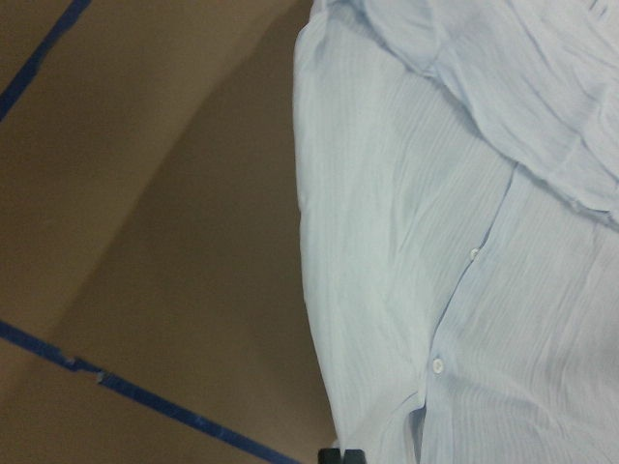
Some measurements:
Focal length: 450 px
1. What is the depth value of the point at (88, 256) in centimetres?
Roughly 33.7cm.
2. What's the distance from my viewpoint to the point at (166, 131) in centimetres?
Roughly 36.1cm.
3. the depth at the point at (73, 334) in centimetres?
Roughly 33.0cm.
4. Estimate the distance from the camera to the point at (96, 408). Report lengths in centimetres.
Roughly 33.2cm.
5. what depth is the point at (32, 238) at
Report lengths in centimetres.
Roughly 32.4cm.
